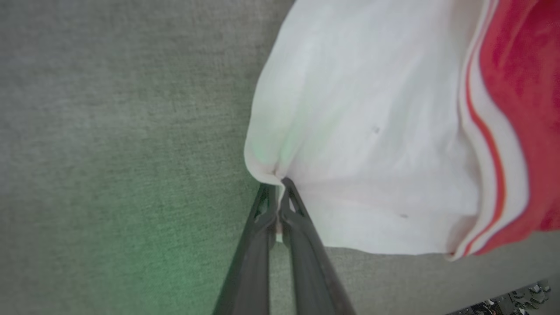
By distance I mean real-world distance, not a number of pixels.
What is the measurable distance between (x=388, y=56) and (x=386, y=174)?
0.173 ft

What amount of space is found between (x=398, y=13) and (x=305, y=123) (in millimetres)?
60

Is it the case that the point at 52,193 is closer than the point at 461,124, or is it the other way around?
the point at 52,193

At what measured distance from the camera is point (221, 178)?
3.44 inches

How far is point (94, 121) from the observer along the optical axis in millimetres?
76

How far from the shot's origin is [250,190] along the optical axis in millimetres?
91

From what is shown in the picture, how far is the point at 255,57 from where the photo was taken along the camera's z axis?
8.1 cm

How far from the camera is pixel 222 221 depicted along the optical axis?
0.092 meters

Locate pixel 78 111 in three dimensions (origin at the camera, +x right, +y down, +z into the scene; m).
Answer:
(-0.072, -0.015, 0.074)

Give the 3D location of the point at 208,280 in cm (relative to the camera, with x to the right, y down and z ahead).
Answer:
(-3.2, 5.9, 9.7)

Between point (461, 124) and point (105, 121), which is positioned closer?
point (105, 121)

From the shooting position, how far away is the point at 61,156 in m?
0.076

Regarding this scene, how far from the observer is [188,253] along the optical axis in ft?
0.303

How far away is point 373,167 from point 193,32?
3.65 inches

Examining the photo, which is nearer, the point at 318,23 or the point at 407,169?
the point at 318,23

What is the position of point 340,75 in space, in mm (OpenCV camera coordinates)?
(25, -32, 88)

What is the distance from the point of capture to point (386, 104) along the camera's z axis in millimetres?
95

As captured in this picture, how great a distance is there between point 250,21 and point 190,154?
0.181ft

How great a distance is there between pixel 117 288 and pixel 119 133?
6.9 centimetres

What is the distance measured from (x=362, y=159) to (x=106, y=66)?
10.7 centimetres

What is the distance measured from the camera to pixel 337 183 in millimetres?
98
